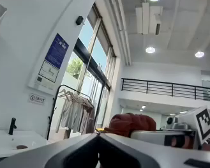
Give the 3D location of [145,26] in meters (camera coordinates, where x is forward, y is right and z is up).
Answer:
(3.910, 1.855, 2.601)

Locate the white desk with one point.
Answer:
(4, 144)

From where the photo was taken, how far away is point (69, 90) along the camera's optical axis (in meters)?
1.56

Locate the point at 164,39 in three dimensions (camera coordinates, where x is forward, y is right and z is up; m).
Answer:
(4.270, 2.999, 2.240)

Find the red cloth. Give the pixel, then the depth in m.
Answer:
[131,123], 0.161 m

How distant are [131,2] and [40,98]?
4.42 m

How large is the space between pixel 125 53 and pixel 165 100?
3486mm

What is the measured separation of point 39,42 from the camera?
39.67 inches

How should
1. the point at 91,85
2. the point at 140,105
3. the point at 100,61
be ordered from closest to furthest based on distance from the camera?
1. the point at 91,85
2. the point at 100,61
3. the point at 140,105

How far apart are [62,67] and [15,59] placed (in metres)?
0.69

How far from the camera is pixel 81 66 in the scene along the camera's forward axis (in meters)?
2.59

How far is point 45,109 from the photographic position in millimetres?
1177

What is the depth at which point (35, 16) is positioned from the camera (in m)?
0.87

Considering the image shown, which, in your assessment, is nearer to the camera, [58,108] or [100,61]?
[58,108]

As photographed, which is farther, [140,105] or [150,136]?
[140,105]

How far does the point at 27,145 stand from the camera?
28.59 inches

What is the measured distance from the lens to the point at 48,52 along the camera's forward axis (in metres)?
1.12

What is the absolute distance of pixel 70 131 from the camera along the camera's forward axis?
81.84 inches

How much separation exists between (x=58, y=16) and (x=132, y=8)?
3510mm
